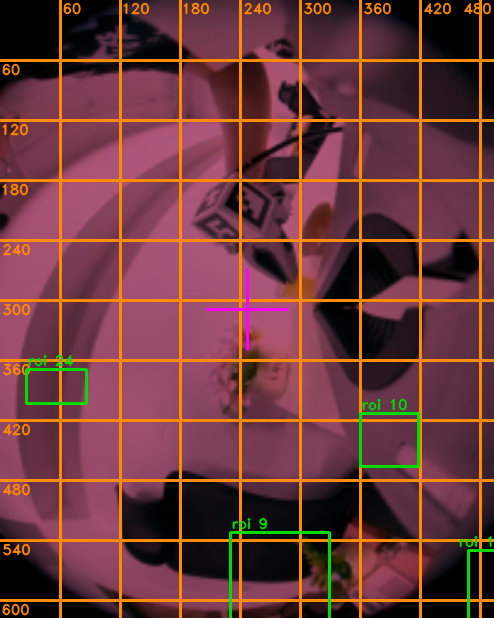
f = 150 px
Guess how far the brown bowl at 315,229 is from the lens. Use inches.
10.2

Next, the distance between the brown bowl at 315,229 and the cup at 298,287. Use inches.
5.0

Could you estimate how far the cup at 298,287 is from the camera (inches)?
10.8

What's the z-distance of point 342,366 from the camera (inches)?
2.6

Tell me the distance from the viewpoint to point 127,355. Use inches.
13.9

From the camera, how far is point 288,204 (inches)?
7.5

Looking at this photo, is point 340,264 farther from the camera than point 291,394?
no

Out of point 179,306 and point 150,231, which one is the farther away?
point 150,231

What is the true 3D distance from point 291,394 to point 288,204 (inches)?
14.6

